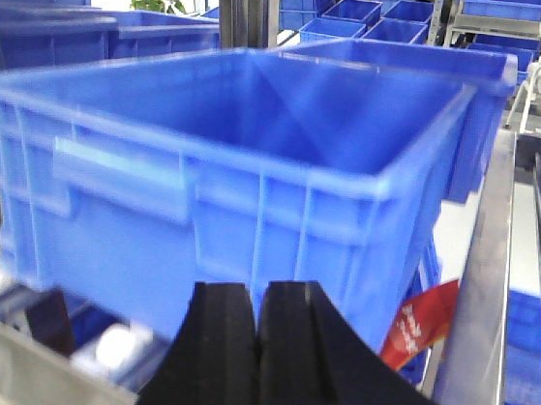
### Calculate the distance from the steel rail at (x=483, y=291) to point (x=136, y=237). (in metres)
About 0.299 m apart.

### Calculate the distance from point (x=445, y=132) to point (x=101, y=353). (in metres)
About 0.295 m apart.

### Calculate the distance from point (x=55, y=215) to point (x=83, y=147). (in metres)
About 0.073 m apart.

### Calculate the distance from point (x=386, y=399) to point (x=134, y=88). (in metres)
About 0.460 m apart.

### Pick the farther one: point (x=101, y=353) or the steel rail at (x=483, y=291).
The steel rail at (x=483, y=291) is deeper.

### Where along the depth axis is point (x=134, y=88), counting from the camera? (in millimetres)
Close to 481 mm.

